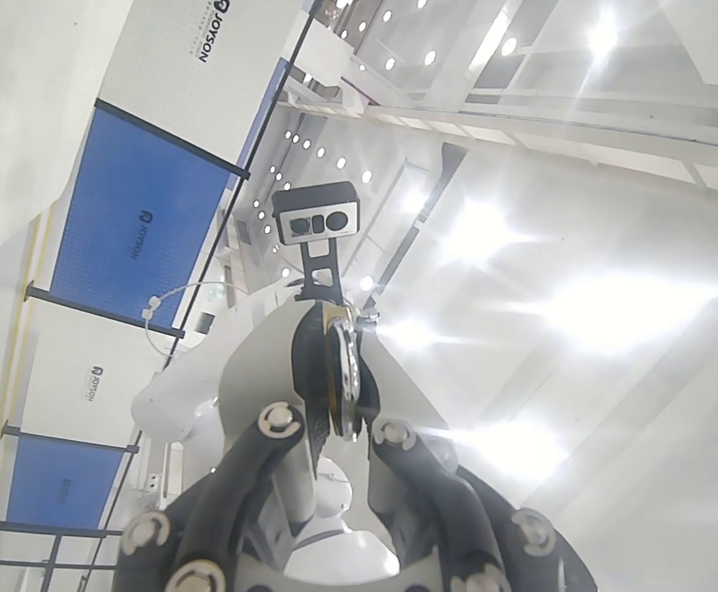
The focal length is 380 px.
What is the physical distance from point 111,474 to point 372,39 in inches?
314.11

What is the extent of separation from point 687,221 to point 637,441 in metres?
2.33

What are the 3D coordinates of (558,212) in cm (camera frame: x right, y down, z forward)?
(243.0, -100.6, 480.2)

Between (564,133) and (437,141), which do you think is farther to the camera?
(437,141)

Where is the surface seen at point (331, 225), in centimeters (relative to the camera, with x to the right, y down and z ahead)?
(-2.2, -5.5, 31.1)

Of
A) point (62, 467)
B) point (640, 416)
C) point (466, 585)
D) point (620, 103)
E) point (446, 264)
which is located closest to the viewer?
point (466, 585)

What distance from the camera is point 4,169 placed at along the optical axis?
0.993ft

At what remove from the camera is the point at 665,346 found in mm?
3802

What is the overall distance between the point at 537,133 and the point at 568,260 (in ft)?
5.13

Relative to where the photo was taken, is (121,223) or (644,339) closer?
(121,223)

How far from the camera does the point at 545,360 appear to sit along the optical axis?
4.50 meters

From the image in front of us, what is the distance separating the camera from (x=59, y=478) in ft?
11.42

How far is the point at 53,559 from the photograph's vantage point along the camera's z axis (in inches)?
69.75

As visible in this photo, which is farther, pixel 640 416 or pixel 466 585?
pixel 640 416

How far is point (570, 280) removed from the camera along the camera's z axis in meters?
4.52

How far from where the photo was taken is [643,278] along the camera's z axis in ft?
13.41

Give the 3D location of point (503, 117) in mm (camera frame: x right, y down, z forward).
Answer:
(1827, -2245, 5089)

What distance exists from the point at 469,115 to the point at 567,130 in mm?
1317

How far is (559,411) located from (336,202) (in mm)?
4808

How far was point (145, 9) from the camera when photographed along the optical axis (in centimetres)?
235.6

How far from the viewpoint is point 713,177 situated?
12.207 ft

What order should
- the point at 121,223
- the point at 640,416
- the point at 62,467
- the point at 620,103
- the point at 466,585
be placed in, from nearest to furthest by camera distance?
the point at 466,585 → the point at 121,223 → the point at 62,467 → the point at 640,416 → the point at 620,103

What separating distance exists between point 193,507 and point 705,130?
5.22 m
